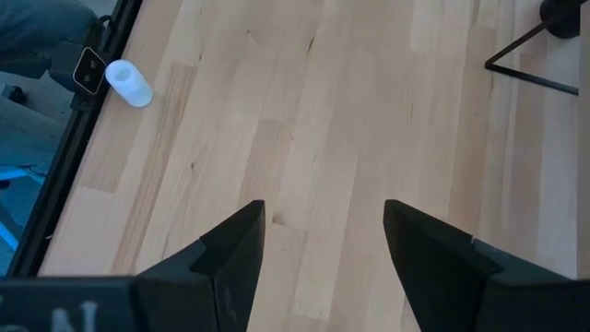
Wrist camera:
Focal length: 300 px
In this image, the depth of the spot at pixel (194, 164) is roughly 37 cm.
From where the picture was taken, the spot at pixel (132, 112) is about 37 cm away.
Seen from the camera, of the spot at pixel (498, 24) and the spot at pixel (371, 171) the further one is the spot at pixel (498, 24).
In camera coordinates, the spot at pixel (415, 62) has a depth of 45 cm.
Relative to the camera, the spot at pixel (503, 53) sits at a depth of 43 cm.
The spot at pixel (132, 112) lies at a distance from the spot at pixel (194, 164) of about 10 cm.
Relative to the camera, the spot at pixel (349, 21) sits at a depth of 44 cm.
